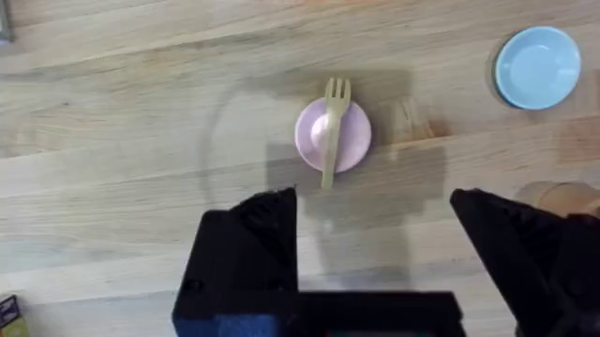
the light blue dish how wide
Round it. Answer: 8 centimetres
